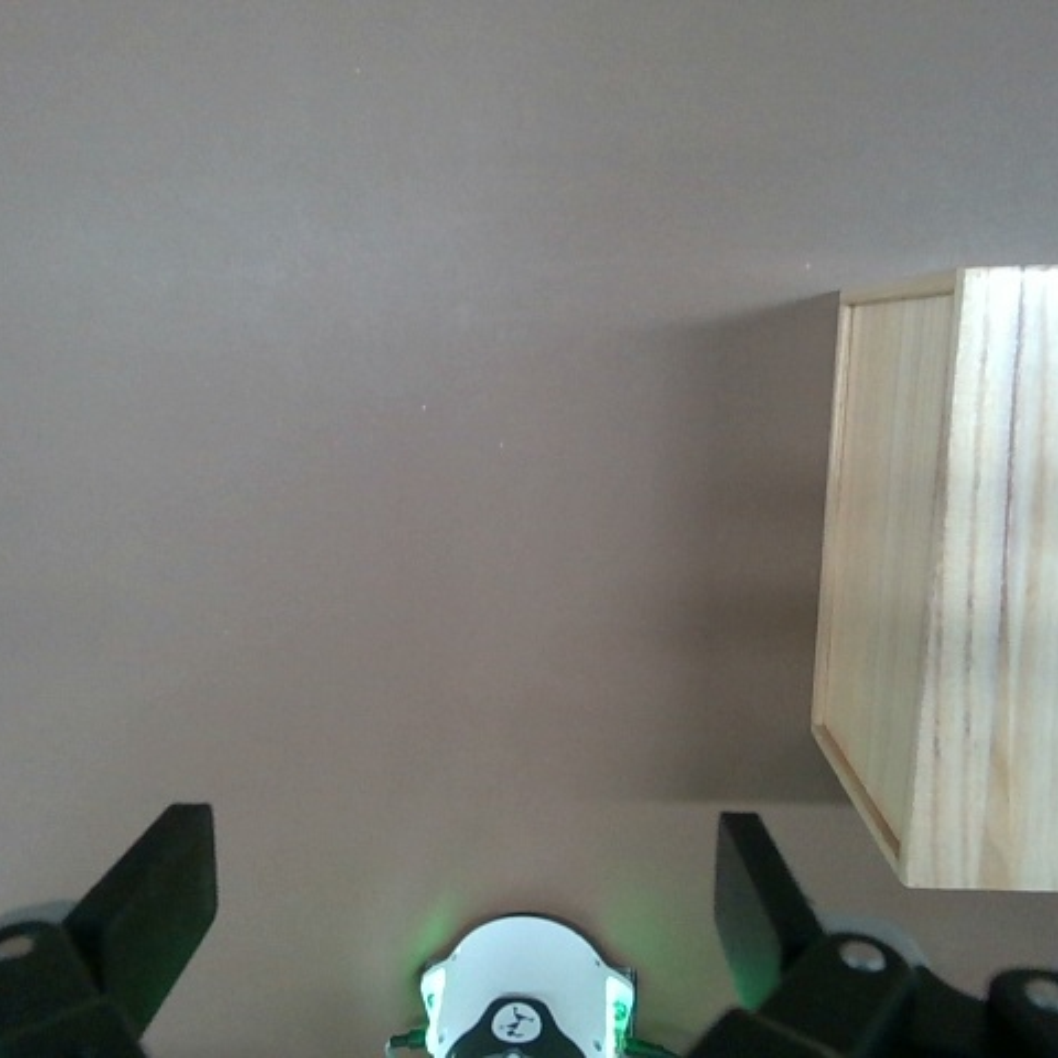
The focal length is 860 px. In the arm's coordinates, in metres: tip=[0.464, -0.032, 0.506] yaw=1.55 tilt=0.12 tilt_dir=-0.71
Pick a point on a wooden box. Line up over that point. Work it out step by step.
Wooden box: pixel (1015, 695)
Where the gripper would land: (556, 500)
Error right in the picture ≈ 0.254 m
Error up in the picture ≈ -0.082 m
Picture right, in the arm's axes = (cos(yaw), sin(yaw)) = (cos(1.55), sin(1.55)) = (0.021, 1.000)
Picture up, in the arm's axes = (-sin(yaw), cos(yaw)) = (-1.000, 0.021)
Move = error right × picture right + error up × picture up = 0.254 × (0.021, 1.000) + (-0.082) × (-1.000, 0.021) = (0.087, 0.252) m
Goal = tip + move = (0.464, -0.032) + (0.087, 0.252) = (0.551, 0.220) m
Distance to move = √(0.087² + 0.252²) = 0.267 m
Lined up to begin with (within 0.02 m)? 0.267 ≥ 0.02, so no
